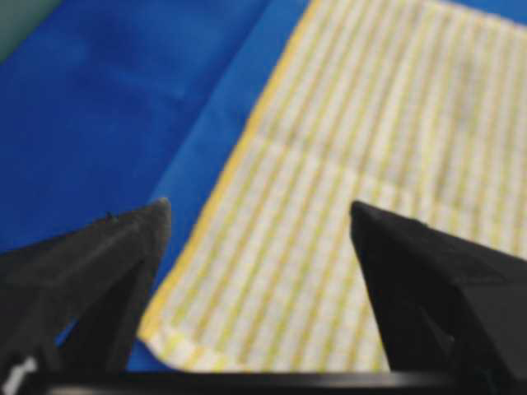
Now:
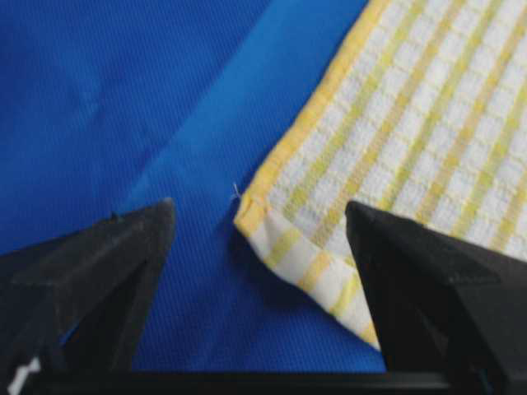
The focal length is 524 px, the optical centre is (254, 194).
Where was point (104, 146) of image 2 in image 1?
hidden
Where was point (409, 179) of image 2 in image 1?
[251, 293]
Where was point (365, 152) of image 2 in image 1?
[221, 279]
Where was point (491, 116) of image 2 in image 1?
[300, 246]
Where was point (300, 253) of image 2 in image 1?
[183, 349]
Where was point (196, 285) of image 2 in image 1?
hidden
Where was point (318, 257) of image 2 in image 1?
[194, 351]
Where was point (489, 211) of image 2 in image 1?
[303, 306]
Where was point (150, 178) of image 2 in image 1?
hidden
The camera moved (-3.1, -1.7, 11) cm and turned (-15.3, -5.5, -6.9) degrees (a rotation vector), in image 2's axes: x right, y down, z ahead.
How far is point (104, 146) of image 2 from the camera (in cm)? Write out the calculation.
Same point in image 1: hidden, so can't triangulate
Depth by eye ≈ 19.1 cm
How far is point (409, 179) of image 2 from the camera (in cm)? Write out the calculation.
Same point in image 1: (251, 293)
Lens distortion: small
Corrected for the turn = (251, 293) rotated by (15.3, 5.5, 6.9) degrees = (298, 154)
Shift in x = 298 - 409 = -111 px
Pixels from centre = 298 - 254 = 44 px
Depth = (focal length * move right - pixels from centre * move ahead) / shift = (524 * (-3.1) - 44 * 11) / (-111) = (-1624.4 - 484) / (-111) = -2108.4 / (-111) = 19.0 cm
